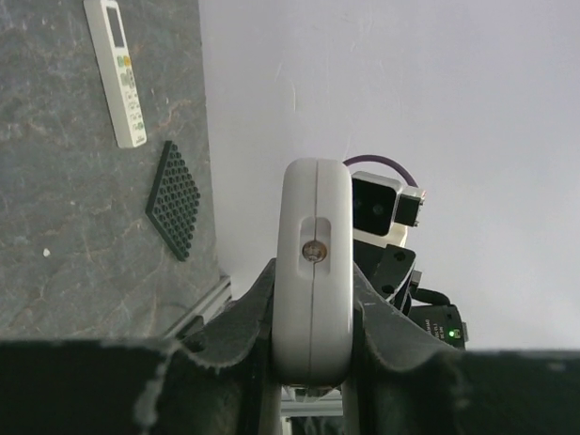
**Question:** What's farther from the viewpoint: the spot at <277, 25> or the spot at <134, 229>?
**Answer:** the spot at <277, 25>

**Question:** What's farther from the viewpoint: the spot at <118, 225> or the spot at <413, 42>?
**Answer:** the spot at <413, 42>

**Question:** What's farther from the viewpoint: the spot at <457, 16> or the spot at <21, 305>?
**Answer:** the spot at <457, 16>

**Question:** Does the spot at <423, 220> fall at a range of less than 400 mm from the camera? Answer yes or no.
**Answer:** no

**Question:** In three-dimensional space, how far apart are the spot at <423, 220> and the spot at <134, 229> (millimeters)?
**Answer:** 568 mm

